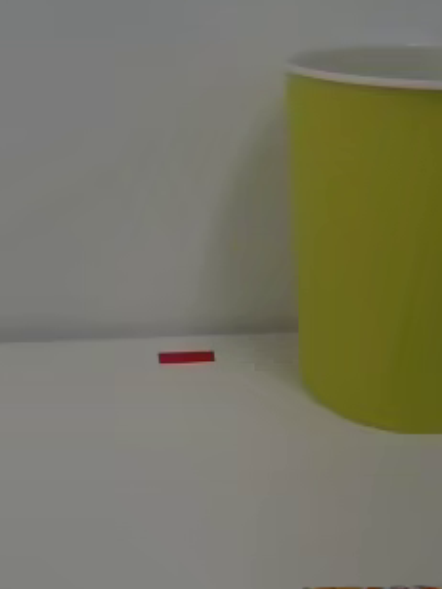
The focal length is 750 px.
### Along the viewing direction, how far away is the point at (x=73, y=570)?
Around 38.7 centimetres.

### Tell me the distance from the viewpoint to the point at (x=374, y=396).
Around 50.4 centimetres.

### Depth check: which is nearer the camera, the point at (x=184, y=392) or the point at (x=257, y=517)?
The point at (x=257, y=517).

